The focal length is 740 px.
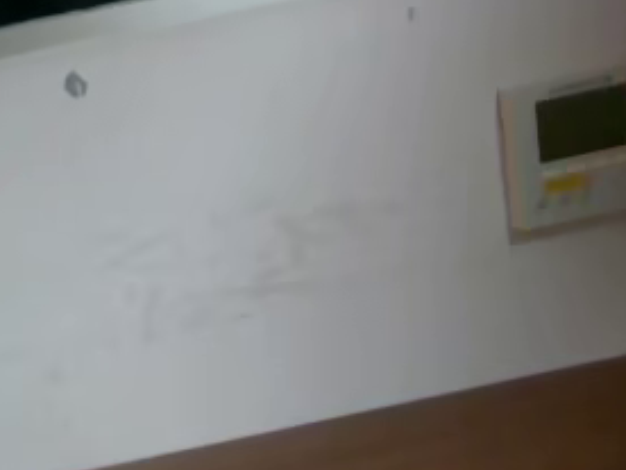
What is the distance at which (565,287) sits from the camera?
71.2 cm

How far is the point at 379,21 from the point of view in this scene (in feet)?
2.057

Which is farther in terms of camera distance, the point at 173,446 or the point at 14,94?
the point at 173,446

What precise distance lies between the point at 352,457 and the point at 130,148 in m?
0.313

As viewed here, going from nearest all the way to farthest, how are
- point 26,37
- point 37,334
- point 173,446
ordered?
point 26,37 → point 37,334 → point 173,446

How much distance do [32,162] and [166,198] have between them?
0.116 metres

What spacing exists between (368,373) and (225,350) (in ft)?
0.434

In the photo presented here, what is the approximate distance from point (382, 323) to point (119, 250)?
0.794ft

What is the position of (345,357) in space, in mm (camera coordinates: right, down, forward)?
(26, 110, 677)

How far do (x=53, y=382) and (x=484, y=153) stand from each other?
16.59 inches

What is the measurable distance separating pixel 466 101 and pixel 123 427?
0.409 meters

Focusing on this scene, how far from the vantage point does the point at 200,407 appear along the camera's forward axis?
654 millimetres

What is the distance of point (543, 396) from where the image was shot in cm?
68.4

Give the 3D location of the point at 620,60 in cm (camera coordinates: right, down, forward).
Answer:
(25.0, -14.5, 68.1)

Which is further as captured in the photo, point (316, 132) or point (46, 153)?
point (316, 132)

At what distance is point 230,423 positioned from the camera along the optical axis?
66.3 cm

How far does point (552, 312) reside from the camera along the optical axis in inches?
28.14

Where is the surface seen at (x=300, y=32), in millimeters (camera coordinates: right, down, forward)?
(-13, -164, 614)

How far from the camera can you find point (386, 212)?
65.9cm

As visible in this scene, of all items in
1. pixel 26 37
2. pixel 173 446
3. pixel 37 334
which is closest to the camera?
pixel 26 37

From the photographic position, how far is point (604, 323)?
2.393 feet

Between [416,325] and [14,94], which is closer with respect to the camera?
[14,94]

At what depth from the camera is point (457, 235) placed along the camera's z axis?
678 millimetres
